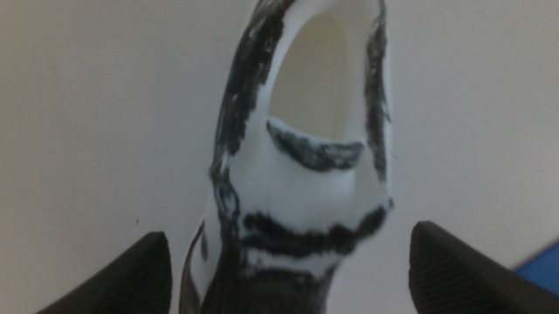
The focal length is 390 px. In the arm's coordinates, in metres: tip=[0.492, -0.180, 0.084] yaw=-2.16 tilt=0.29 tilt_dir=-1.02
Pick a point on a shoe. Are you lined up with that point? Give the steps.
Shoe: at (297, 174)
Going straight down, the gripper lands at: (292, 260)
Gap right in the image ≈ 0.002 m
Gap up in the image ≈ 0.026 m
Image right, in the arm's axes = (cos(yaw), sin(yaw)) = (cos(-2.16), sin(-2.16)) = (-0.556, -0.831)
Image up, in the arm's axes = (-sin(yaw), cos(yaw)) = (0.831, -0.556)
Move = gap right * image right + gap up * image up = 0.002 * (-0.556, -0.831) + 0.026 * (0.831, -0.556) = (0.020, -0.016) m
Goal = tip + move = (0.492, -0.180) + (0.020, -0.016) = (0.512, -0.196) m
Length of the move = sqrt(0.020^2 + (-0.016)^2) = 0.026 m
Lined up (within 0.02 m)? 0.026 >= 0.02, so no
